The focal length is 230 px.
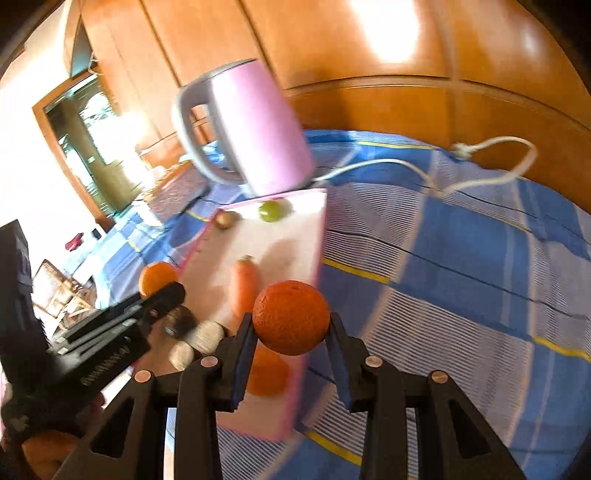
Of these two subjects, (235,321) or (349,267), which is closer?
(235,321)

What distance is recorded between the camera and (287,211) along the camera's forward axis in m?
0.332

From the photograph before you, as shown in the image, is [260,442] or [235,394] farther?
[260,442]

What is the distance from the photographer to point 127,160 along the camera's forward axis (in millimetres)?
2931

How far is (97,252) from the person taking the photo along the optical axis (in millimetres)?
611

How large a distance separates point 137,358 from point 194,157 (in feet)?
0.921

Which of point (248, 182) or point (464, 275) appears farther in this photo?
point (248, 182)

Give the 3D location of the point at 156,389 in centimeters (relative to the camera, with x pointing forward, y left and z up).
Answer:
(6.2, 4.9, -4.9)

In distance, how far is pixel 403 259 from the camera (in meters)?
0.222

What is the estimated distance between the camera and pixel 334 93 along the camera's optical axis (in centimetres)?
36.9

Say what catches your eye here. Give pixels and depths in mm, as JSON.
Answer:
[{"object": "carrot", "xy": [244, 287], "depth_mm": 229}]

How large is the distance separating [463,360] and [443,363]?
0.066ft

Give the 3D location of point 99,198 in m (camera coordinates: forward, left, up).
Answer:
(2.761, 3.286, 1.006)

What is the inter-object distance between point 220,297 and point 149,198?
326 mm

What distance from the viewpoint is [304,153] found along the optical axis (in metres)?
0.349

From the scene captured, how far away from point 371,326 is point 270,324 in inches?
4.88

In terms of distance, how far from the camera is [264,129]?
11.52 inches

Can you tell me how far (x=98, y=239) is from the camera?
1.553 metres
